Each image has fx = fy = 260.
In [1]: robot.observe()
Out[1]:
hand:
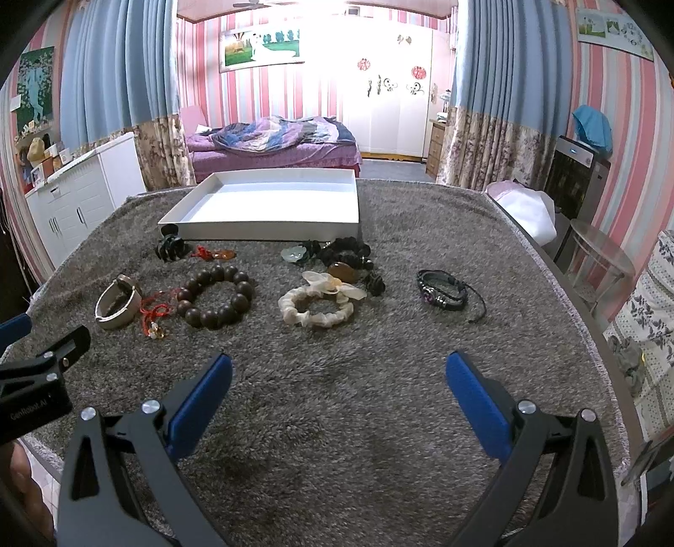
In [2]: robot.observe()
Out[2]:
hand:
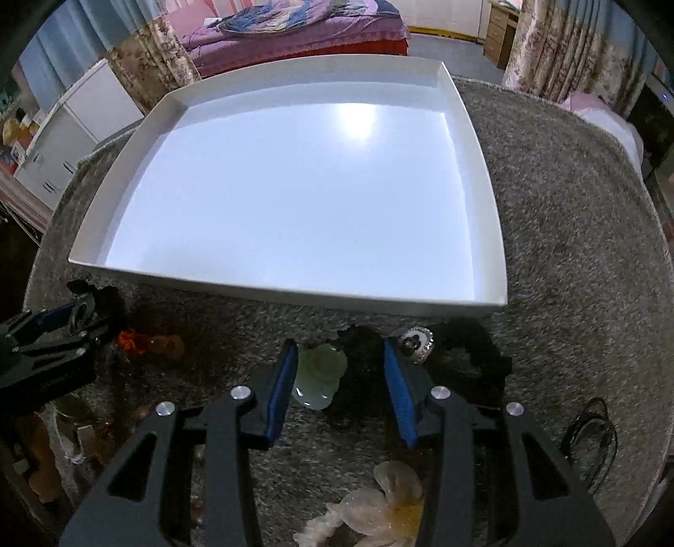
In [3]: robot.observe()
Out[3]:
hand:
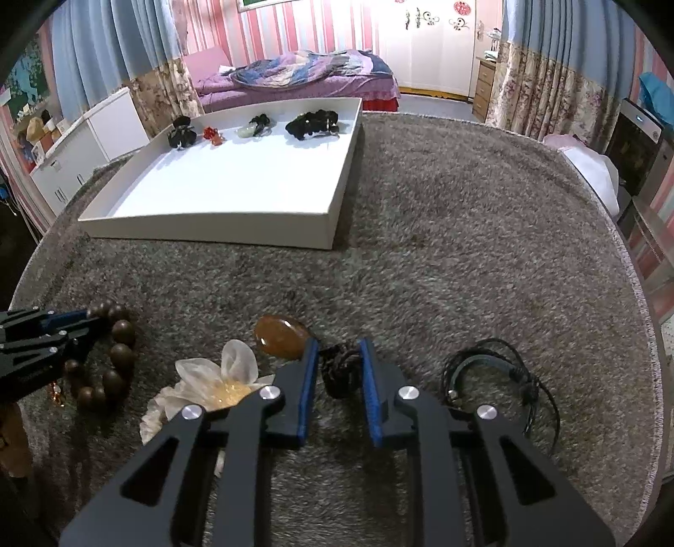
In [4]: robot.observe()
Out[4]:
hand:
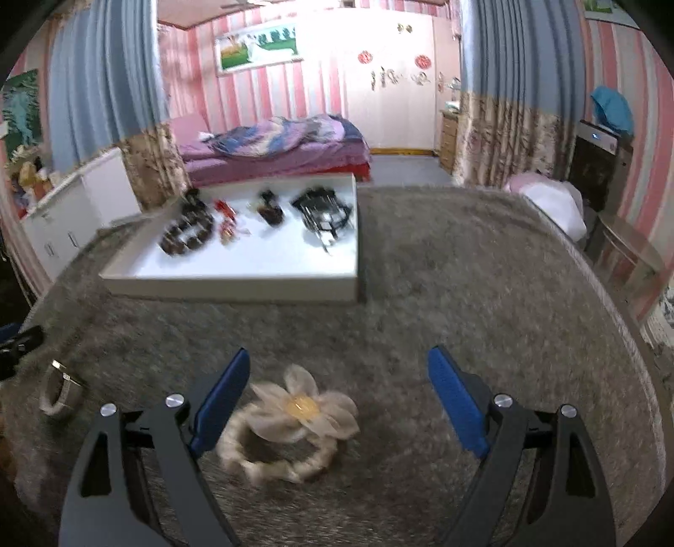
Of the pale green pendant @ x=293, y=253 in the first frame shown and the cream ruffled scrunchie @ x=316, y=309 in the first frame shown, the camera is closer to the cream ruffled scrunchie.
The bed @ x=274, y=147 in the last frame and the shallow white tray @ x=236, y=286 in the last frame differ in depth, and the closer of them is the shallow white tray.
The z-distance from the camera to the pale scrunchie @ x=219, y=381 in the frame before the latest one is 4.2 inches.
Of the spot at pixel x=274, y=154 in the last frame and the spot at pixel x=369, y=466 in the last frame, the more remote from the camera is the spot at pixel x=274, y=154 in the last frame.
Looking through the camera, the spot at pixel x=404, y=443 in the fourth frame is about 5.4 inches away.
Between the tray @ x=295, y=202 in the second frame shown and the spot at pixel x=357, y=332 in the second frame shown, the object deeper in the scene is the tray @ x=295, y=202 in the second frame shown.
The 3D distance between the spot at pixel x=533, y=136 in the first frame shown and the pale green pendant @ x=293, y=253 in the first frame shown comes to 76.9 inches.
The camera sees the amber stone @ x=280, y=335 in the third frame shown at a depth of 5.2 inches.
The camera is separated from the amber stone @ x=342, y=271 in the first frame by 12.0 inches.
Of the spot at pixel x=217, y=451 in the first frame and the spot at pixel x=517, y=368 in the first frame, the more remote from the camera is the spot at pixel x=517, y=368 in the first frame.
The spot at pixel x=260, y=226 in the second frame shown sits 6.4 inches from the camera.
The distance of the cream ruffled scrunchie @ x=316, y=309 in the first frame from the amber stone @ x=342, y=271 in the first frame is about 2.3 inches.
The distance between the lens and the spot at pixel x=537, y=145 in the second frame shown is 6.7 inches.
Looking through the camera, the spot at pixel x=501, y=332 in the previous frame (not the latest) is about 5.3 inches away.
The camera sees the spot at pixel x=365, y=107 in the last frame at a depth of 114.3 inches.
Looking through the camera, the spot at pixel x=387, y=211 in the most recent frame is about 14.2 inches away.
